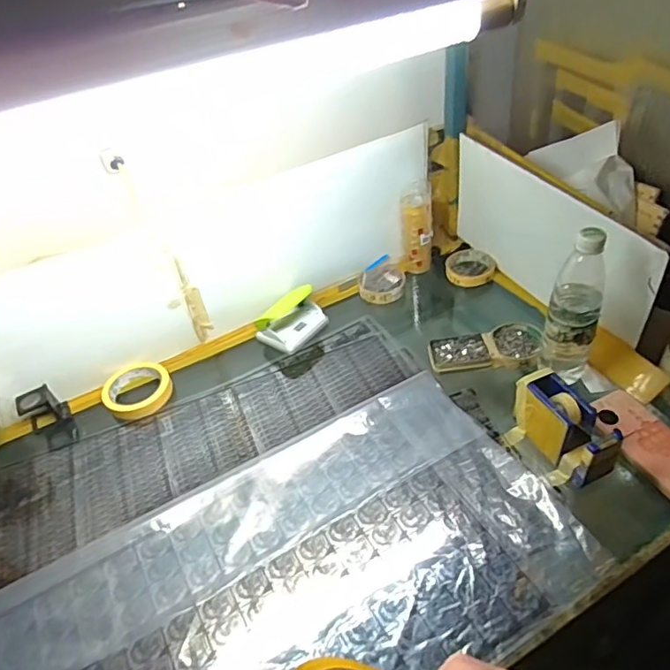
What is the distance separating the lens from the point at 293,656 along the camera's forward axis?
0.53 meters

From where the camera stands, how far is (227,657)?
1.756ft

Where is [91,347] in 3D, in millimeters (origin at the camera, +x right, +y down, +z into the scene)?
(-379, 22, 869)

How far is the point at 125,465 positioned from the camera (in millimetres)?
749

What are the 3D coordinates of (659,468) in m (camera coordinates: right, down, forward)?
(0.391, 0.161, 0.620)

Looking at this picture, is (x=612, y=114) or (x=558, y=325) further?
(x=612, y=114)

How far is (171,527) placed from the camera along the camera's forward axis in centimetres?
66.0

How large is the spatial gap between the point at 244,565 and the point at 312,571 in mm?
80

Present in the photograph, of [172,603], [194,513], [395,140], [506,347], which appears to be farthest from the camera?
[395,140]

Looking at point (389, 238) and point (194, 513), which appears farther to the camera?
point (389, 238)

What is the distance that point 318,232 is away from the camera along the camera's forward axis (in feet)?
3.35

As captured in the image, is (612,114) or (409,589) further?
(612,114)

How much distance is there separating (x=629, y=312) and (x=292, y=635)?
1.955ft

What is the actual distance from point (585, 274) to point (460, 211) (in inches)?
14.81

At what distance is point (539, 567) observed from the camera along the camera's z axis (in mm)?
563

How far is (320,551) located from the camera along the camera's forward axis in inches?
23.99

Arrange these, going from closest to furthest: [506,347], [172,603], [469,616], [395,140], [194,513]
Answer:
[469,616] → [172,603] → [194,513] → [506,347] → [395,140]

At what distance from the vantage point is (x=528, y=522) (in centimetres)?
60.1

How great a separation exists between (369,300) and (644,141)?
0.48m

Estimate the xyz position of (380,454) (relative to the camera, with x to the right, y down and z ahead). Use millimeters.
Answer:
(61, 159, 701)

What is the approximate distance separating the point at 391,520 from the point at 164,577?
26.8 centimetres

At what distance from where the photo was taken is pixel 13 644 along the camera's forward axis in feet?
1.90

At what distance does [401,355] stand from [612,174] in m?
0.41
